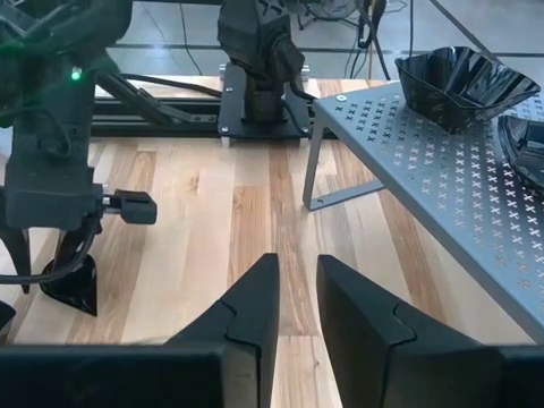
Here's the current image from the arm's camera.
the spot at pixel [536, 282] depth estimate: 20.6 cm
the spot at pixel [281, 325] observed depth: 32.6 cm
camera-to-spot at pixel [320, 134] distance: 34.9 cm
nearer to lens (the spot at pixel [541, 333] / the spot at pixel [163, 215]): the spot at pixel [541, 333]
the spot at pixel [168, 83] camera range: 60.5 cm
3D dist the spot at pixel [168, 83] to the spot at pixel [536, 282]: 56.5 cm
